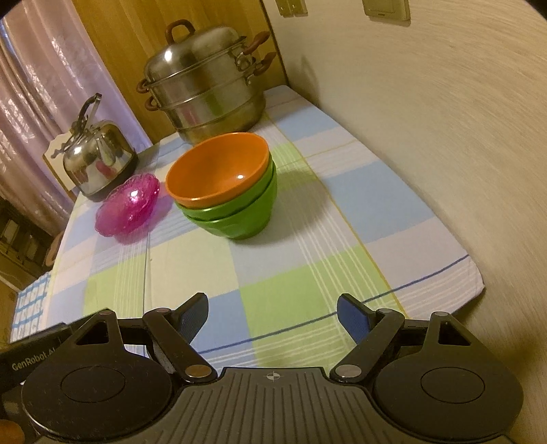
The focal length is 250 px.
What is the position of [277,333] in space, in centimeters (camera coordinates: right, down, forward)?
(0.7, 11.6, 29.1)

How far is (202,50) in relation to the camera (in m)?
0.425

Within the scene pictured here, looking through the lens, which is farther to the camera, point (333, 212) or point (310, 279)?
point (333, 212)

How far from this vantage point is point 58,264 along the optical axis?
550 mm

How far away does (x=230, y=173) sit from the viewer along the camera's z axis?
0.411 m

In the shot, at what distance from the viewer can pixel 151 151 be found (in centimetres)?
74.8

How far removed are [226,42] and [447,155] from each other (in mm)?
490

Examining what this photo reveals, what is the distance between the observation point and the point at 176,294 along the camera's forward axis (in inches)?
14.64

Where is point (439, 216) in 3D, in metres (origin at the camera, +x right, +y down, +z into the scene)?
(0.239, -0.029, 0.308)

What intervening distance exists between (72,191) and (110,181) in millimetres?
1363

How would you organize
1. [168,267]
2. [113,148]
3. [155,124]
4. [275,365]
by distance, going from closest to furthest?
[275,365] < [168,267] < [113,148] < [155,124]

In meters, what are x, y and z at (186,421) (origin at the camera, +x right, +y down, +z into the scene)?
(-0.017, 0.037, 0.040)

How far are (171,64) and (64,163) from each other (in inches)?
17.74

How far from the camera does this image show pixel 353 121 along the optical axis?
45.7 cm

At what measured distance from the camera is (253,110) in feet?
1.869

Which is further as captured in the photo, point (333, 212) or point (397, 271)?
point (333, 212)

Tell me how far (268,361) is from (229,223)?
7.03 inches

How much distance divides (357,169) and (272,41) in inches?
22.14

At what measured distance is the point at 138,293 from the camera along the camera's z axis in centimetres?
39.8

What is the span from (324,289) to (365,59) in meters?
0.344

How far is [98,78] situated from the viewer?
110.7cm

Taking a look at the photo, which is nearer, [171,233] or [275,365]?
[275,365]

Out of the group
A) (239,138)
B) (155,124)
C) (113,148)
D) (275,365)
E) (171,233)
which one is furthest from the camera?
(155,124)
